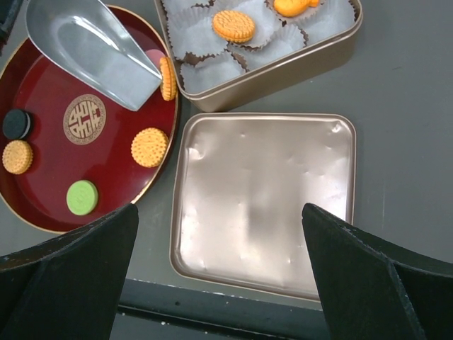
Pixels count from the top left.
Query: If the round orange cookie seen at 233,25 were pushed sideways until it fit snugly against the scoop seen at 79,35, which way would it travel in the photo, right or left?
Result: left
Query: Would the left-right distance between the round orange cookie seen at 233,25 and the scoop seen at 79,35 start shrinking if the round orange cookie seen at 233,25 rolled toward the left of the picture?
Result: yes
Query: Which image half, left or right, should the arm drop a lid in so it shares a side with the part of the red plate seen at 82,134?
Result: left
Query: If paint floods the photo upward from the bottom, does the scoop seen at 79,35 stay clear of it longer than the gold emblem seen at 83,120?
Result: yes
